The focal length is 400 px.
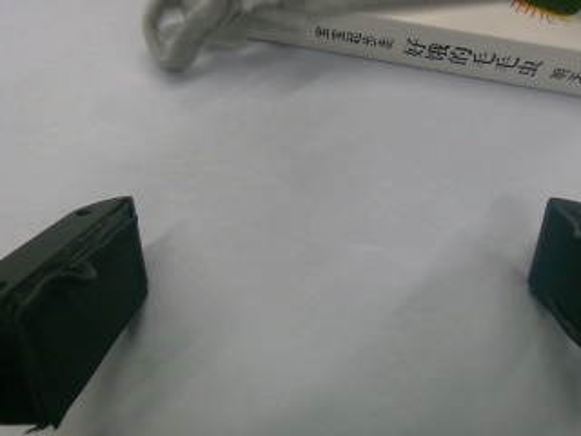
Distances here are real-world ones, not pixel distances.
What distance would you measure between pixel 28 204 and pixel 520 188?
0.138 meters

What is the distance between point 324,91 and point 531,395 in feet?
0.329

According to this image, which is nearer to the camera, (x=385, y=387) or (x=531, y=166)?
(x=385, y=387)

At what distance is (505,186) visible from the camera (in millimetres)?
110

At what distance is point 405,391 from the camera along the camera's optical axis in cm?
9.1

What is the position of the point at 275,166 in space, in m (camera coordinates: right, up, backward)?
(-0.004, 0.015, -0.115)

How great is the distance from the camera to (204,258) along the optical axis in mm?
105

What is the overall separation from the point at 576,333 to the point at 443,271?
0.033 meters

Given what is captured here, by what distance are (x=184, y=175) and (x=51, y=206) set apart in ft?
0.116

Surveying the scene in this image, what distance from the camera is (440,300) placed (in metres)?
0.099

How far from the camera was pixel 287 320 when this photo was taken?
0.098 meters

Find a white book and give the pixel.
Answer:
(509, 49)

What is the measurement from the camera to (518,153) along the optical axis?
0.114 m

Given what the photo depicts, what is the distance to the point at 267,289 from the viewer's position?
0.101 metres

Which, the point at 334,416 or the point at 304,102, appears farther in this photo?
the point at 304,102

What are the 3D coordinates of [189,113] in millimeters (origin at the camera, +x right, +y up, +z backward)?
(-31, 32, -123)

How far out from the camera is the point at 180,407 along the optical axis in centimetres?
9.2

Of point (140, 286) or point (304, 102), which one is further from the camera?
point (304, 102)
